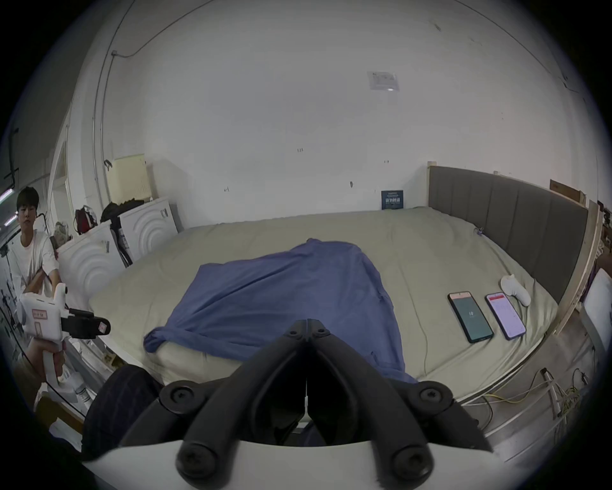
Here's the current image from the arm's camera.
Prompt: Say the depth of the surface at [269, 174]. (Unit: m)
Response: 1.261m

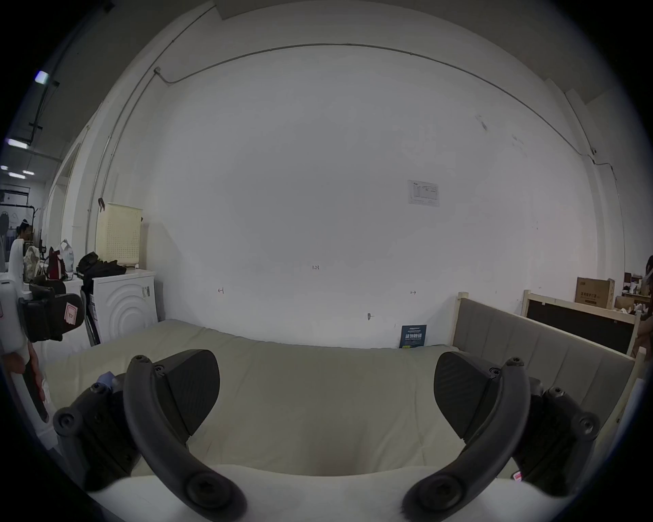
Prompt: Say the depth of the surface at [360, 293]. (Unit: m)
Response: 1.127m

